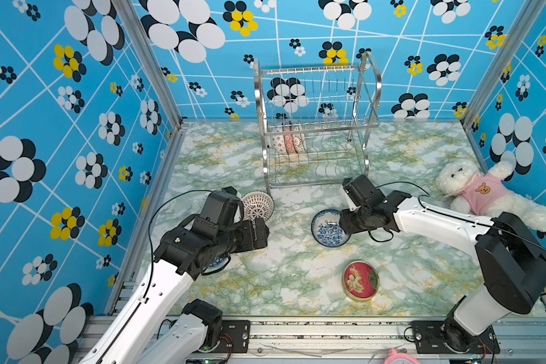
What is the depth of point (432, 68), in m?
1.09
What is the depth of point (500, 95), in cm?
107.3
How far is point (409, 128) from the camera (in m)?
1.21
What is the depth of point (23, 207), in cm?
59.8
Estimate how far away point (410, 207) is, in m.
0.61
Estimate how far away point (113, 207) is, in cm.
87.8
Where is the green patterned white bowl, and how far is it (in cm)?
(278, 140), 98.8 cm
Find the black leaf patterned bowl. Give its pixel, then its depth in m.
(290, 148), 1.002 m
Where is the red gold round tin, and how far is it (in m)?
(361, 280), 0.806 m
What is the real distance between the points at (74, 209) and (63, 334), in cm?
28.1
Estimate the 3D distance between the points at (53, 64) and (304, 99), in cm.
72.4
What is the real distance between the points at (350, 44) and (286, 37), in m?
0.21
